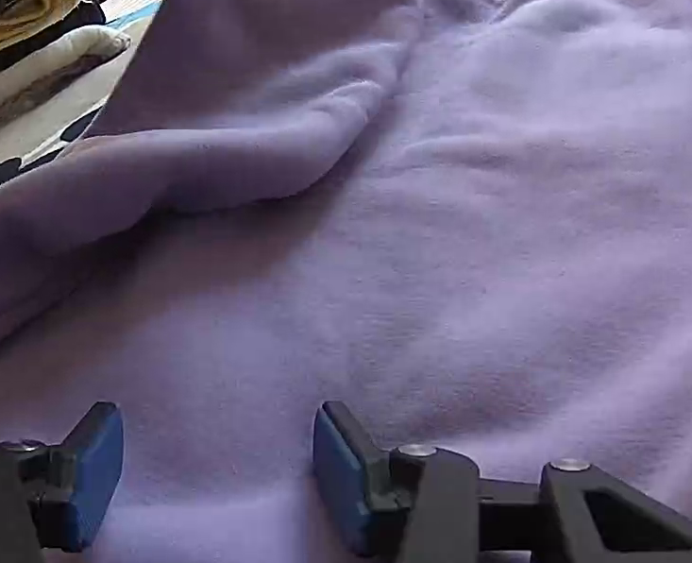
Q1. Does point (75, 19) fall at a range of less than 100 centimeters from the camera? (Y/N)
A1. Y

Q2. Camera distance of point (324, 469) in centimetres?
A2. 12.4

Q3. Depth to point (263, 64), please. I need it in centimetres.
A3. 25.8

Q4. How far from the camera would you say point (219, 546) is in centimetres?
A4. 12.2

Q5. Report the depth value at point (351, 191). I need it in centimetres.
A5. 22.9

Q6. What distance is there between point (610, 7) and point (219, 546) in centimetres?
A6. 27.7

Q7. please estimate depth for point (180, 365)
I need it in centimetres.
A7. 17.5

Q8. Let me know the depth of point (610, 7). I need it in centimetres.
A8. 28.6

